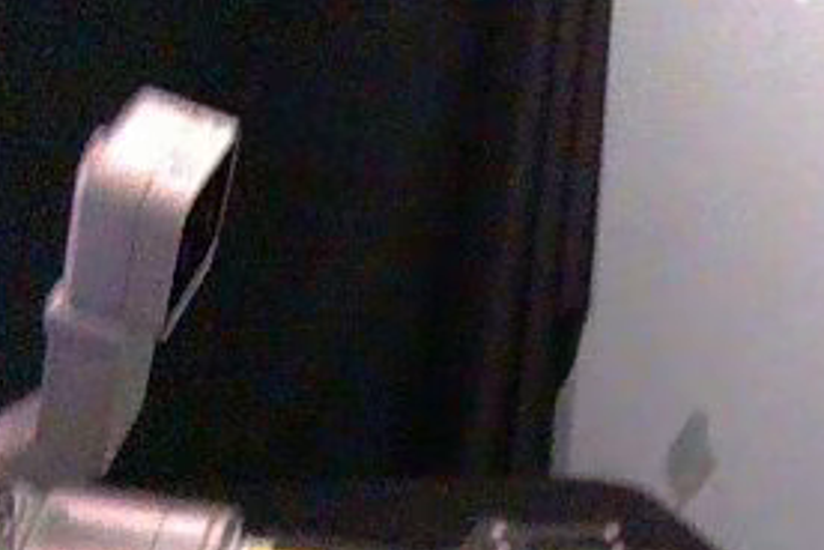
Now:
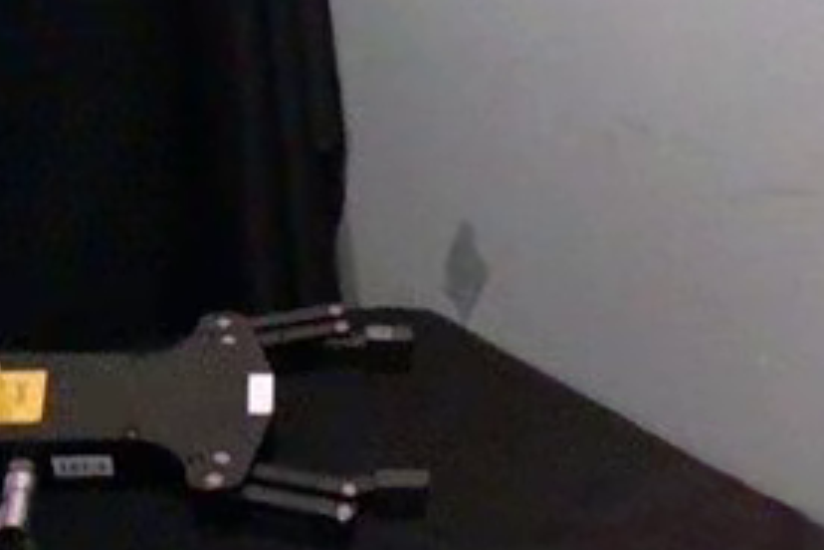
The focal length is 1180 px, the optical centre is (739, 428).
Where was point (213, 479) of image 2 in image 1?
out of view
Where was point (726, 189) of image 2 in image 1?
out of view
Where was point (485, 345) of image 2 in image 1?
[697, 539]
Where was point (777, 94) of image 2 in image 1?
out of view
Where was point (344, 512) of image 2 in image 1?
out of view
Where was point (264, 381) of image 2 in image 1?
out of view
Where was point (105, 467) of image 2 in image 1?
out of view
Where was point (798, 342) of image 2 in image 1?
out of view
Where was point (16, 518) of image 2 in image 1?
out of view
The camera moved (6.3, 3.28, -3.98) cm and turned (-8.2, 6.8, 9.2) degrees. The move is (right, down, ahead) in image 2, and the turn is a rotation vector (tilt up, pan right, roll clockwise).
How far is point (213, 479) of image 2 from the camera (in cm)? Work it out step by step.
In image 1: out of view, so can't triangulate
Estimated depth ≈ 37.9 cm
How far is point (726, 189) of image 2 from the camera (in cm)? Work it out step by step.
In image 1: out of view, so can't triangulate
Estimated depth ≈ 63.0 cm
